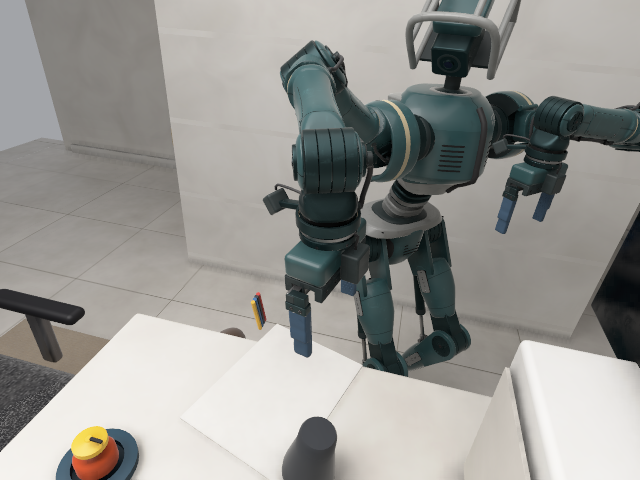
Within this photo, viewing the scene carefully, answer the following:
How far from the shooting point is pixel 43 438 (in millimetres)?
666

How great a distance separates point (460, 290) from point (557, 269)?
0.45 m

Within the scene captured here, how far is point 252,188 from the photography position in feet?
6.89

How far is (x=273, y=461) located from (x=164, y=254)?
2.09 m

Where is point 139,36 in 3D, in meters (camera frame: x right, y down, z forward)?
(-1.443, -1.626, 3.222)

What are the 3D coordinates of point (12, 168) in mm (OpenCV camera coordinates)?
(-2682, -624, 3516)

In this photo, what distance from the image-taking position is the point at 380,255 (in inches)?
48.39

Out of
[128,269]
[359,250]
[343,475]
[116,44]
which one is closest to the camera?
[359,250]

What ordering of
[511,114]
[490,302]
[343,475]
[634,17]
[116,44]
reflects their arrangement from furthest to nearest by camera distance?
1. [116,44]
2. [490,302]
3. [634,17]
4. [511,114]
5. [343,475]

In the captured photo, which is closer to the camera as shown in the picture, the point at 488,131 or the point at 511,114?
the point at 488,131

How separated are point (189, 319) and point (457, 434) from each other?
5.254 ft

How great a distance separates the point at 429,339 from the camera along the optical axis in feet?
4.60

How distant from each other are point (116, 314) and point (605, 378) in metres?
2.09

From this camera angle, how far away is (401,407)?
757 mm

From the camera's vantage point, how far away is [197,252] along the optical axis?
7.914 feet

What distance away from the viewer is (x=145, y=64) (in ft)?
10.91

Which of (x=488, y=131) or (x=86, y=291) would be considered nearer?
(x=488, y=131)

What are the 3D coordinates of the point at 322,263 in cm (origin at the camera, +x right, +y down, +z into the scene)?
(0.2, 2.4, 40.4)

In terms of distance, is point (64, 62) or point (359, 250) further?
point (64, 62)

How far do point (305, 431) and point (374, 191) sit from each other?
1478 mm

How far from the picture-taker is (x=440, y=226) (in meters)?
1.33

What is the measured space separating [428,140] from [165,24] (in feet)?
4.86

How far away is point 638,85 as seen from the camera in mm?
1475
